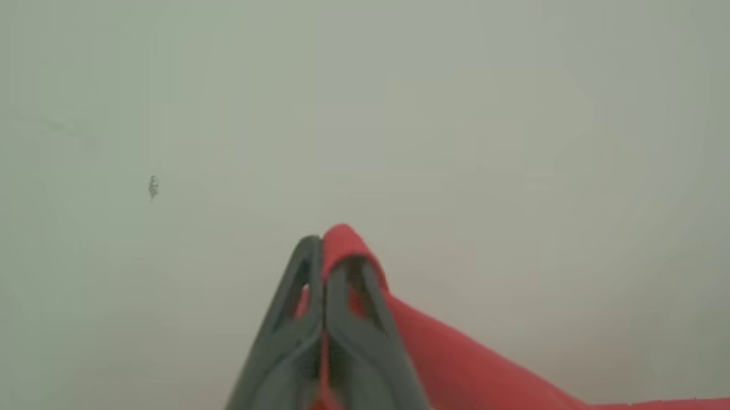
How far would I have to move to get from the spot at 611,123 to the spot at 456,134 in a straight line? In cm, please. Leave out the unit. 11
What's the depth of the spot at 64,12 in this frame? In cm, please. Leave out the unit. 18
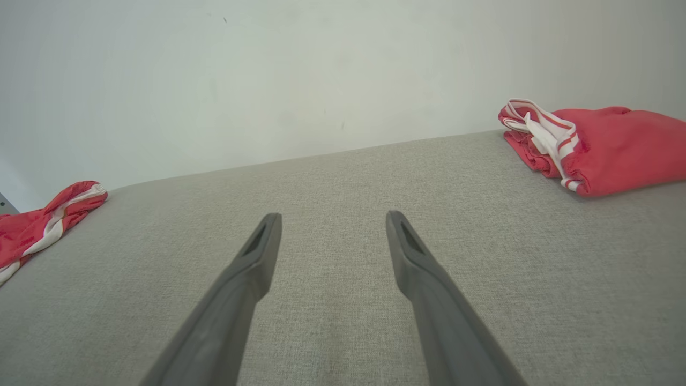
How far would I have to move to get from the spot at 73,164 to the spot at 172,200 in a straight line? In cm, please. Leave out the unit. 66
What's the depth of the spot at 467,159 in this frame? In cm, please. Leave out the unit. 32
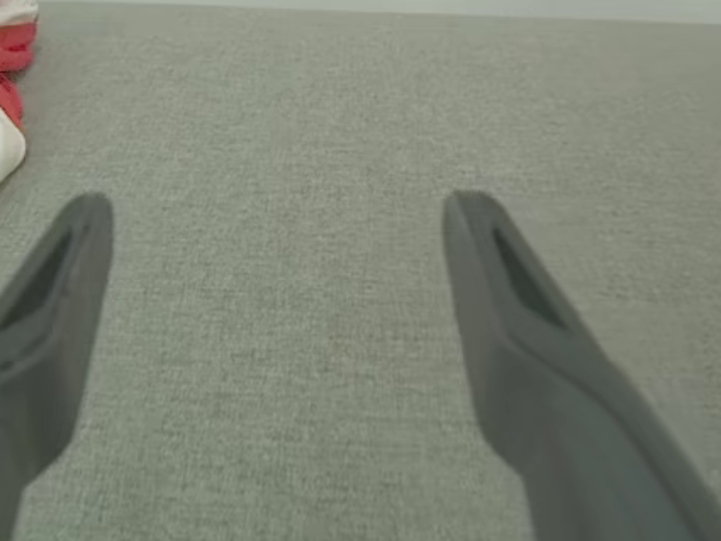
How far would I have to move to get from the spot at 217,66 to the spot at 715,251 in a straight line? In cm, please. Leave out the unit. 22
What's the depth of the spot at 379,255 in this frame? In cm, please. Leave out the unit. 26
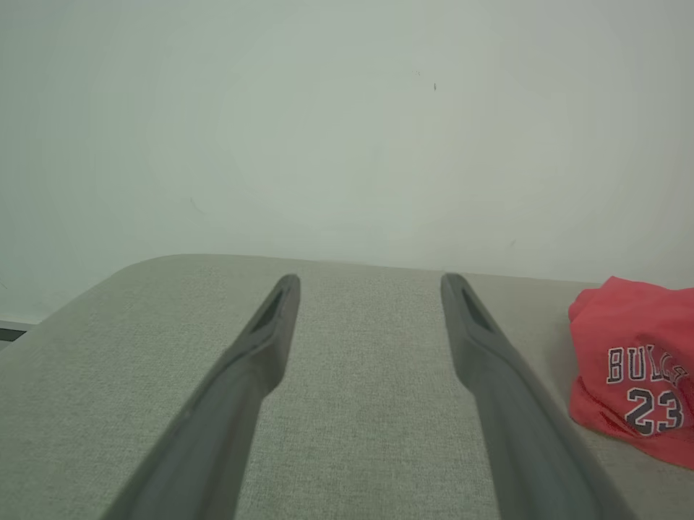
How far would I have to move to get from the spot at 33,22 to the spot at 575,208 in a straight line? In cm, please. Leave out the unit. 94
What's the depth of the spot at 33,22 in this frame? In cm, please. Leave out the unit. 55
